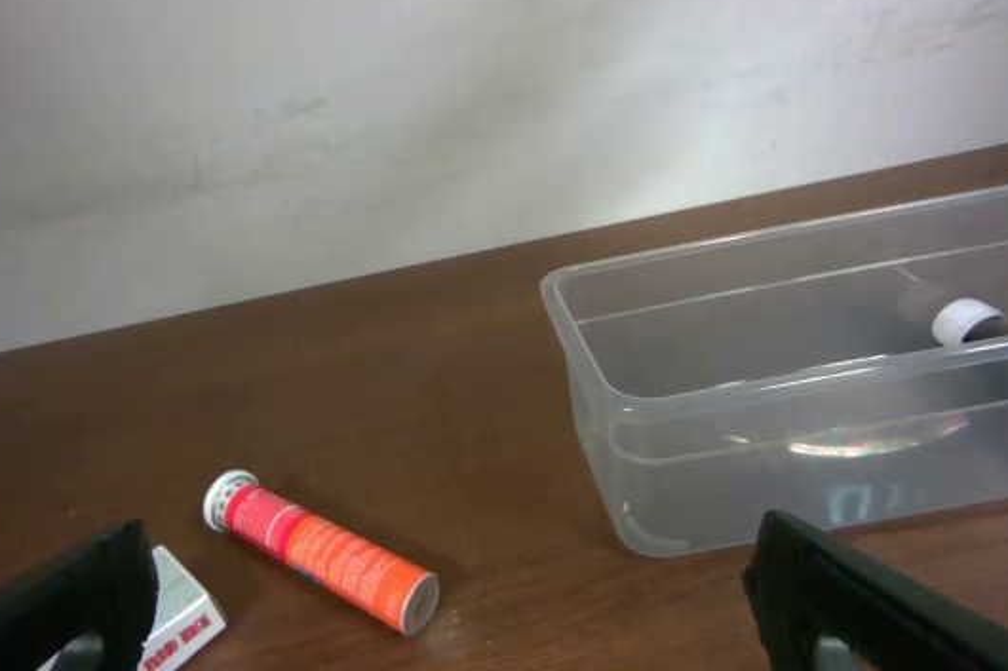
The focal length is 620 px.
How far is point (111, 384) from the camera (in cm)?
51.1
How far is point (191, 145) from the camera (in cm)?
55.1
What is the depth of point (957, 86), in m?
0.62
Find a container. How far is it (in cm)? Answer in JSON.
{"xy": [771, 398], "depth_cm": 23.2}
